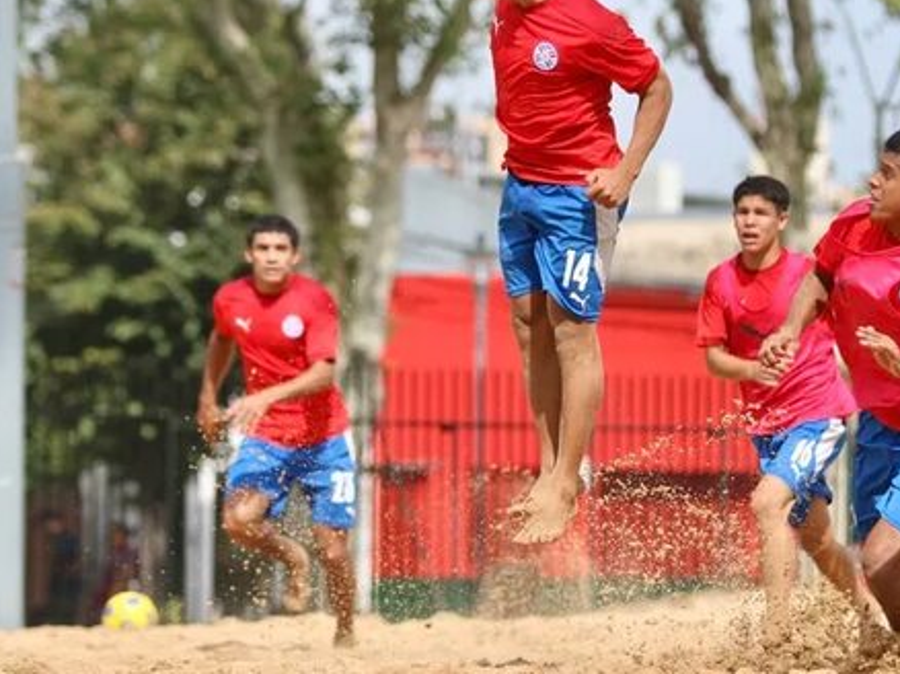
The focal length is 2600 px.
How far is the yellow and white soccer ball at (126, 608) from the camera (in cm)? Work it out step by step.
Edges: (101, 614), (159, 614)
Physical size: about 34.0 cm
Size in the image = 159 - 101 = 58 px
Depth = focal length * physical size / size in the image = 2600 * 34.0 / 58 = 1524.1 cm
